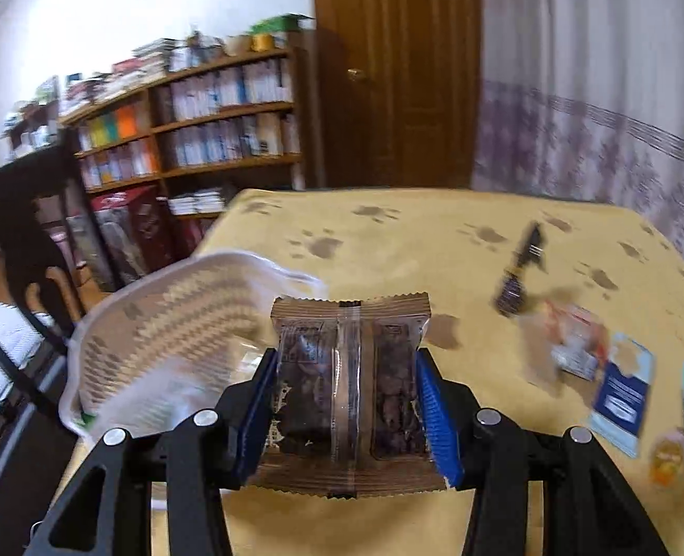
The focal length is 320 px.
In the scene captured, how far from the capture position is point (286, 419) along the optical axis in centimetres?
10.0

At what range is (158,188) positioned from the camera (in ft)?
5.06

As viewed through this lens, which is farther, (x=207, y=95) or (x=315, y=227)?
(x=207, y=95)

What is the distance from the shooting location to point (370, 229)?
0.41m

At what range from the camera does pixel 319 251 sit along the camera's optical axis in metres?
0.38

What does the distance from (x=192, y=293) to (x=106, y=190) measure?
2051 mm

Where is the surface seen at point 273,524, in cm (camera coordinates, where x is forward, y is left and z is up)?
(14.7, 4.1, -14.7)

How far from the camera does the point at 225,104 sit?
1332 mm

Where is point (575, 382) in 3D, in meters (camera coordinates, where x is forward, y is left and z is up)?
(0.212, -0.200, -0.090)

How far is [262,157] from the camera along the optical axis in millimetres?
1467

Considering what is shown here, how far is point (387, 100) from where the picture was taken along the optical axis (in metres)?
1.43

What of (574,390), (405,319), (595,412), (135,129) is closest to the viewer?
(405,319)

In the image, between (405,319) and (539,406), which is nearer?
(405,319)

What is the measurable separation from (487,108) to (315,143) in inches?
34.06

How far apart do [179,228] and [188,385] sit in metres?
1.76

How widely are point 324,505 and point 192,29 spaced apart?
1.84 metres

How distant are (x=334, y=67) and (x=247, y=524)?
66.47 inches

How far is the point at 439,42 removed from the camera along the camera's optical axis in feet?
3.98

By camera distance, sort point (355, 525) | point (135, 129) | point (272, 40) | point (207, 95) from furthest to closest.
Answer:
point (135, 129), point (207, 95), point (272, 40), point (355, 525)

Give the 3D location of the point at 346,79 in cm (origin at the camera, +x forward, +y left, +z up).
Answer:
(138.0, -1.8, 98.4)

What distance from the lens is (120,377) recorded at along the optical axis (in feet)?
0.61

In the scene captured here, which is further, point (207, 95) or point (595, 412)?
point (207, 95)

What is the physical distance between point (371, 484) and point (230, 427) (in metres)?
0.05
